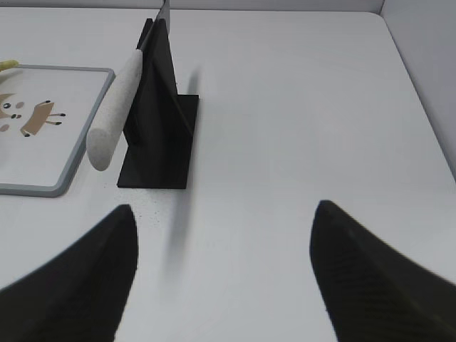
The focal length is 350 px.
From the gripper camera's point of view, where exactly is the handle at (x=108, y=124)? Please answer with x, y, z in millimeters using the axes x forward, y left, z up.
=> [257, 88, 25]
